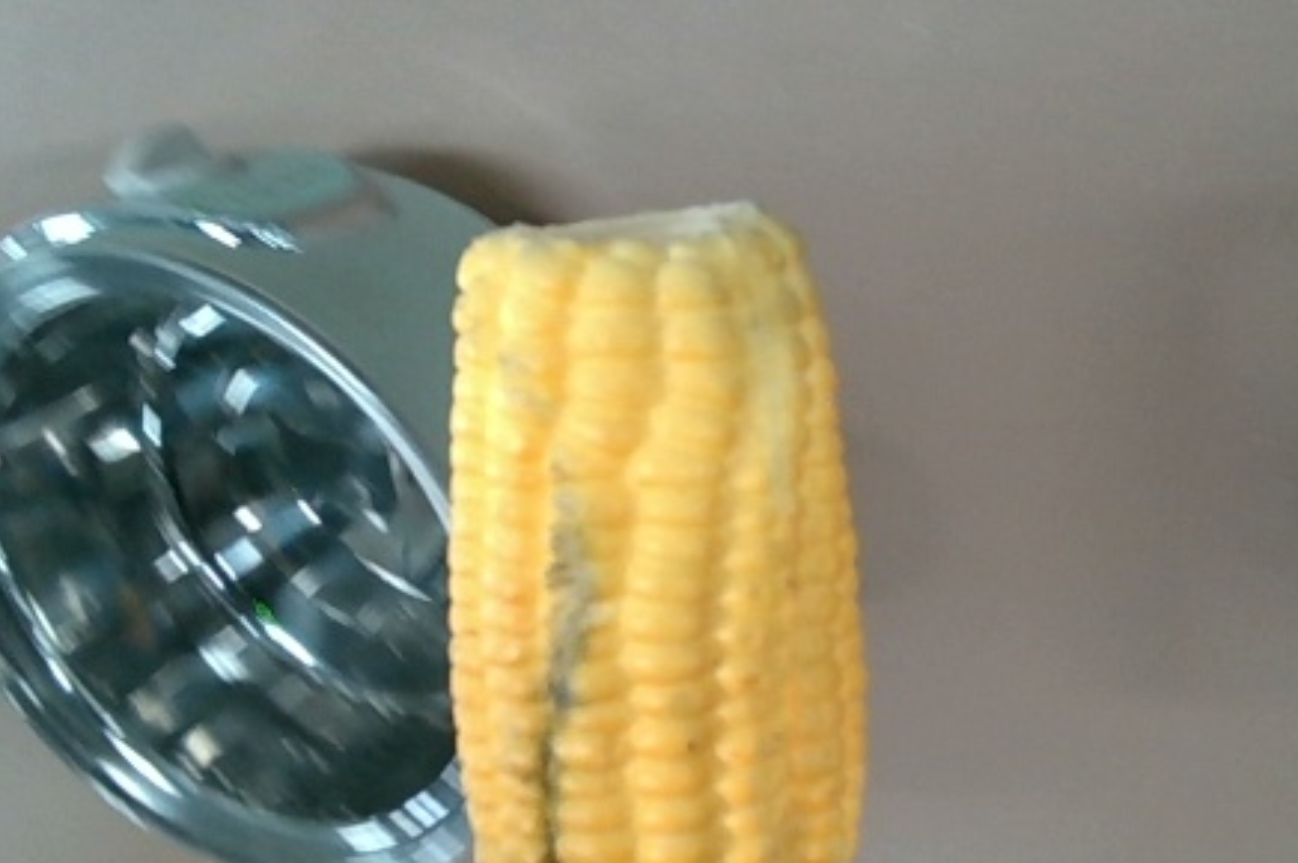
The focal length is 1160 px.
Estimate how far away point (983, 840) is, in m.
0.481
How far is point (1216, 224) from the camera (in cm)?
35.2
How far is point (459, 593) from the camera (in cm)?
11.8
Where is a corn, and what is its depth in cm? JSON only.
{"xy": [656, 644], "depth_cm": 11.1}
